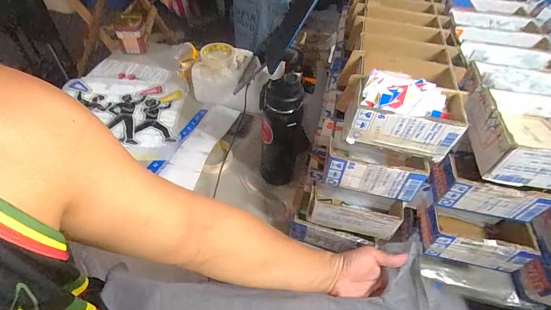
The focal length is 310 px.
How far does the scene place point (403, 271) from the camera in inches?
18.22

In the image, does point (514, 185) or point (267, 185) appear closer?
point (514, 185)

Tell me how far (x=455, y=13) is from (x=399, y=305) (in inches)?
23.40

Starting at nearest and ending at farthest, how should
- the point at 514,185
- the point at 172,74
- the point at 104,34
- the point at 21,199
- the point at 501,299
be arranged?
the point at 21,199
the point at 514,185
the point at 501,299
the point at 172,74
the point at 104,34

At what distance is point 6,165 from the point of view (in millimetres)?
174

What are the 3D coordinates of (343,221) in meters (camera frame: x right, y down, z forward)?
(0.119, 0.117, 0.542)

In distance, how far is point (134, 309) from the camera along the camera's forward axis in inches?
16.14

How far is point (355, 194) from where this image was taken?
58.6 cm

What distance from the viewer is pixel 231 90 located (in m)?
0.85

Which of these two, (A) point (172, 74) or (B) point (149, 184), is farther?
(A) point (172, 74)

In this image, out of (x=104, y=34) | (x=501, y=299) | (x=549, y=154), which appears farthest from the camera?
(x=104, y=34)

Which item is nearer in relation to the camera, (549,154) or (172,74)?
(549,154)

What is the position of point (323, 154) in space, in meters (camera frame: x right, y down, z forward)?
(0.092, -0.002, 0.600)

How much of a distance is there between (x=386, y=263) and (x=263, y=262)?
7.77 inches

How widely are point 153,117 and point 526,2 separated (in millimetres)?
956

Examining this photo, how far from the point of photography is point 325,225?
0.56 m

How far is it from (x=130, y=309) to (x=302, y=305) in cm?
23.0

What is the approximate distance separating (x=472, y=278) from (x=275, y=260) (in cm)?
44.6

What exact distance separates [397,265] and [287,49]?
410 mm

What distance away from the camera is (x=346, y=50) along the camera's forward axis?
687mm

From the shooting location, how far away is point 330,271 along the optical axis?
44.5 cm

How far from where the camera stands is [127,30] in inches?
39.69

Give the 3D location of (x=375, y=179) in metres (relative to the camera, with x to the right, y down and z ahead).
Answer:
(0.157, 0.039, 0.488)
